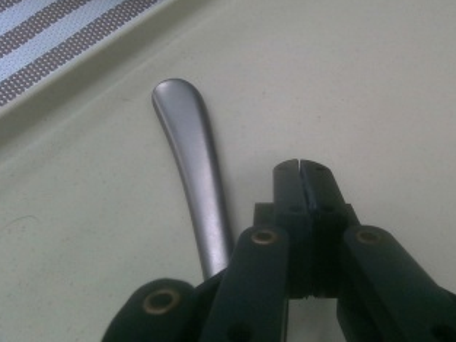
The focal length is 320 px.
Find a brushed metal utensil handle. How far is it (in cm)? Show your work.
Position in the image: (177, 98)
Edge pixels: (183, 180), (219, 169)
Size in pixels = √((219 − 183)² + (180 − 169)²) = 38 px
Real size ≈ 1.4 cm
Depth = focal length × real size ÷ size in pixels = 320 × 1.4 ÷ 38 = 11.8 cm
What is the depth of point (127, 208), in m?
0.110
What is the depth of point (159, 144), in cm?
12.0
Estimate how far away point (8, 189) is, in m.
0.109
